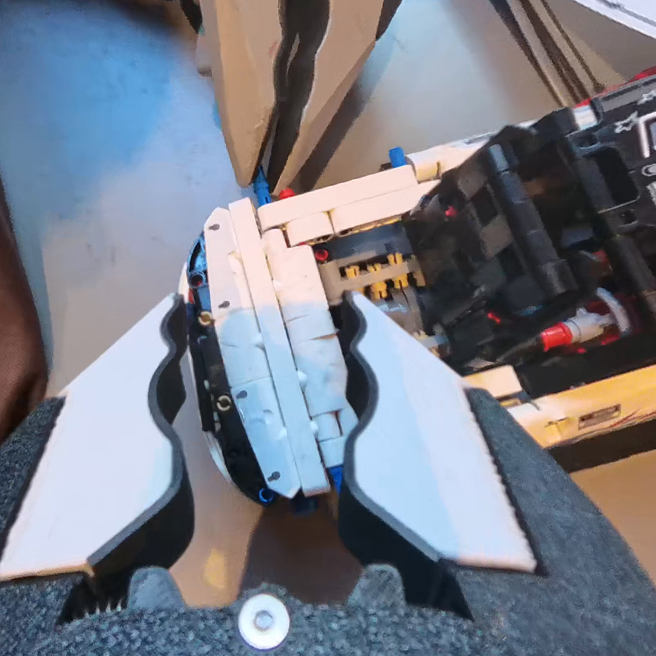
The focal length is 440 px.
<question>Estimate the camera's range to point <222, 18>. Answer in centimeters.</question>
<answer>~13.2 centimeters</answer>
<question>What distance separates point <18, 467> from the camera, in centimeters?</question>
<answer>~6.8 centimeters</answer>
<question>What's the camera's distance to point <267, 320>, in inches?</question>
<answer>~5.8 inches</answer>
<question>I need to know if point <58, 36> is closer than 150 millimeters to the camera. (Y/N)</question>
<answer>N</answer>
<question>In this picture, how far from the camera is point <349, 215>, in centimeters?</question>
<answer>~15.6 centimeters</answer>
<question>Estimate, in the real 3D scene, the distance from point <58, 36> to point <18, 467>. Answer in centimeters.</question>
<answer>~27.0 centimeters</answer>
